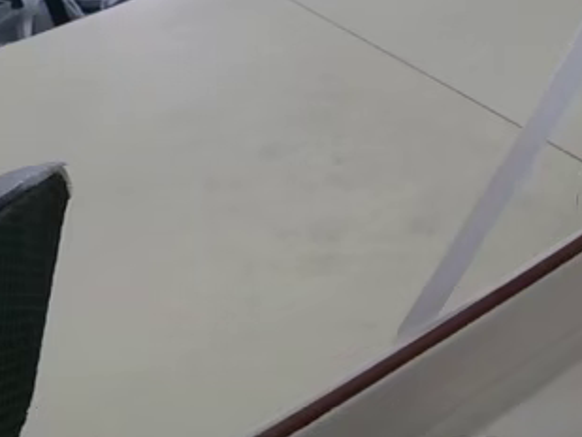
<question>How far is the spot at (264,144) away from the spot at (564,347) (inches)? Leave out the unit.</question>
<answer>7.7</answer>
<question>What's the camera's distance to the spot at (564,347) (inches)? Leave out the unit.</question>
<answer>7.7</answer>
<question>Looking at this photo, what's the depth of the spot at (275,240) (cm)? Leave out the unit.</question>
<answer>30.0</answer>
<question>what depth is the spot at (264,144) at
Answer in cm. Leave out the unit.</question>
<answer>36.0</answer>
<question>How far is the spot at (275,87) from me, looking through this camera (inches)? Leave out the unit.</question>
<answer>16.0</answer>
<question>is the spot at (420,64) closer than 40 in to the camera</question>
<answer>Yes</answer>
